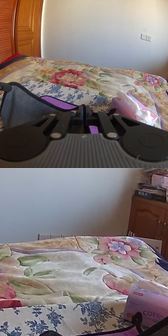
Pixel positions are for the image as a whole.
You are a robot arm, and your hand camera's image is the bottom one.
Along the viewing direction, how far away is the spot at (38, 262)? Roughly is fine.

71 cm

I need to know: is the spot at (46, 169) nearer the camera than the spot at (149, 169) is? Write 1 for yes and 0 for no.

1

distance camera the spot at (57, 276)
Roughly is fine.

64 cm

